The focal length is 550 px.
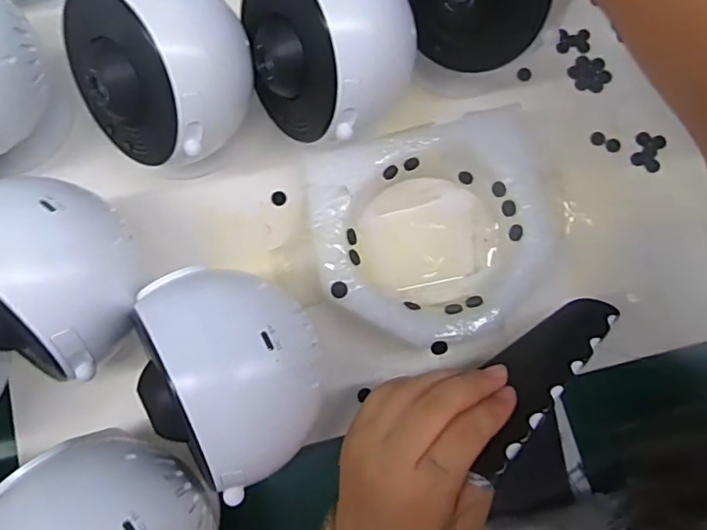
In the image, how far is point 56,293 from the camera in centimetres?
25.5

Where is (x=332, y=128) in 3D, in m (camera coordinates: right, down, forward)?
(-0.011, -0.076, 0.306)

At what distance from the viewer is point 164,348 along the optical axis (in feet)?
0.778

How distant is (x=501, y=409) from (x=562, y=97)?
24.5cm

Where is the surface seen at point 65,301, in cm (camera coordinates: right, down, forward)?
(-13.5, 1.7, 25.8)

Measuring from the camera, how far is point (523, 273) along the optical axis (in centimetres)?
33.6

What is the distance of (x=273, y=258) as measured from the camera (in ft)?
1.205

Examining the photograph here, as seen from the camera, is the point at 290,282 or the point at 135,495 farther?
the point at 290,282

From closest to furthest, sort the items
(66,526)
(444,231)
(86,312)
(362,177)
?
(66,526) < (86,312) < (362,177) < (444,231)

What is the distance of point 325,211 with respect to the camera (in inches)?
13.25

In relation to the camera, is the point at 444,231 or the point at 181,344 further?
the point at 444,231

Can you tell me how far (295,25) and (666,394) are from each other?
302mm

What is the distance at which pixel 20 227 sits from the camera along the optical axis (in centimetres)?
25.0

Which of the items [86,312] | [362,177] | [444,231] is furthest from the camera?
[444,231]

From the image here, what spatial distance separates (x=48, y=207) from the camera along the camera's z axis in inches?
10.25

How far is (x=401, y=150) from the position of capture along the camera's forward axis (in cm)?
34.6

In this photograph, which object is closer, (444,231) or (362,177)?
(362,177)

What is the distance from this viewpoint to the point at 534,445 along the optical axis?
34.9 cm

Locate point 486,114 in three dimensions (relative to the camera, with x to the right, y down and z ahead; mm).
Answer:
(86, -97, 355)

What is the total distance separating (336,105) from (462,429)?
175mm

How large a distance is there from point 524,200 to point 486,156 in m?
0.037

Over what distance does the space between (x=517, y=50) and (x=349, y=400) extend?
0.236 metres

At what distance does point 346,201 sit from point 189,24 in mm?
129
